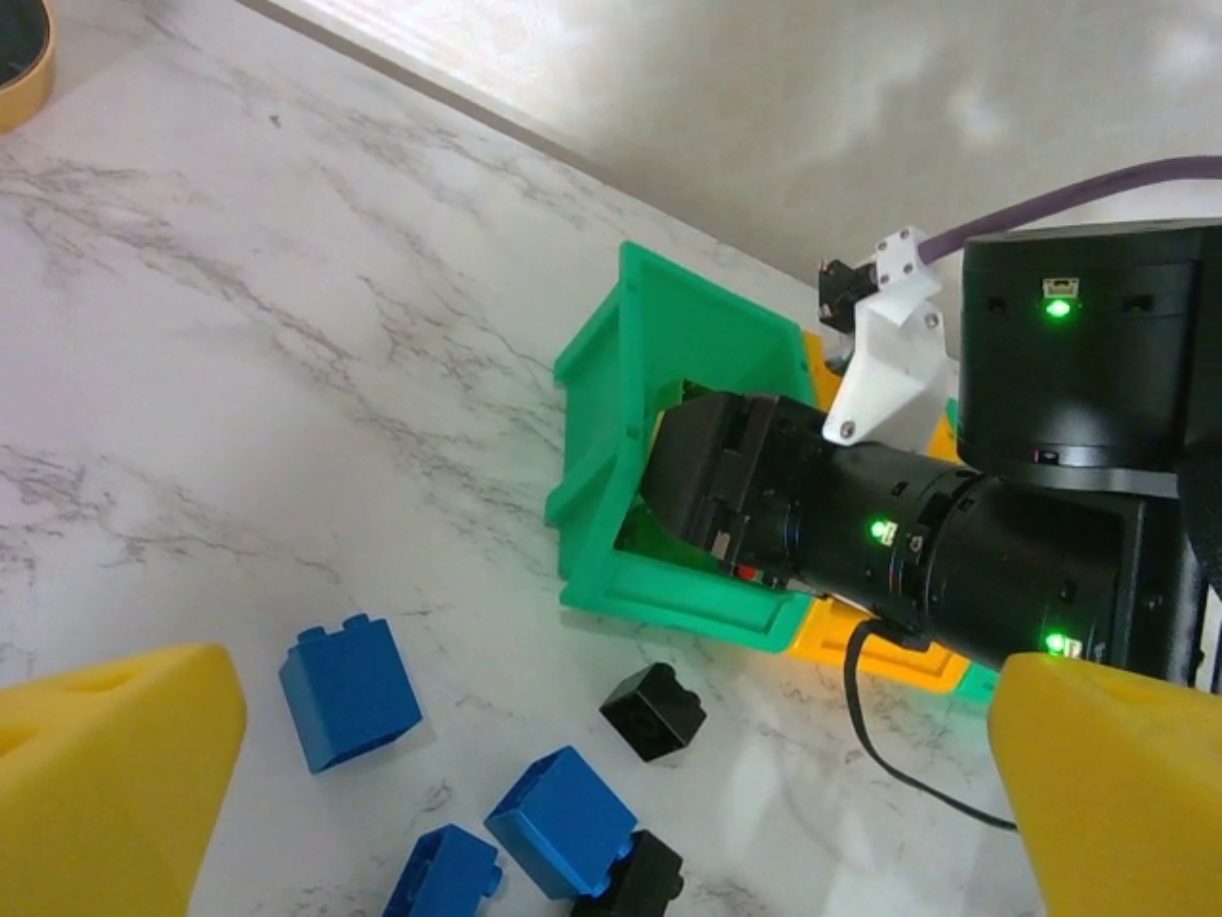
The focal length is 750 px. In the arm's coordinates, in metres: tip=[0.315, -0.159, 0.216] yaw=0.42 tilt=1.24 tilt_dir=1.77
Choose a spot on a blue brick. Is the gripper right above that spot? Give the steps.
Blue brick: pixel (346, 682)
Where the gripper would land: (274, 882)
Error right in the image ≈ 0.002 m
Error up in the image ≈ 0.055 m
Image right, in the arm's axes = (cos(yaw), sin(yaw)) = (cos(0.42), sin(0.42)) = (0.913, 0.408)
Image up, in the arm's axes = (-sin(yaw), cos(yaw)) = (-0.408, 0.913)
Move = error right × image right + error up × image up = 0.002 × (0.913, 0.408) + 0.055 × (-0.408, 0.913) = (-0.021, 0.051) m
Target = tip + move = (0.315, -0.159) + (-0.021, 0.051) = (0.294, -0.108) m
Length of the move = √((-0.021)² + 0.051²) = 0.055 m
Lined up (within 0.02 m)? 0.055 ≥ 0.02, so no
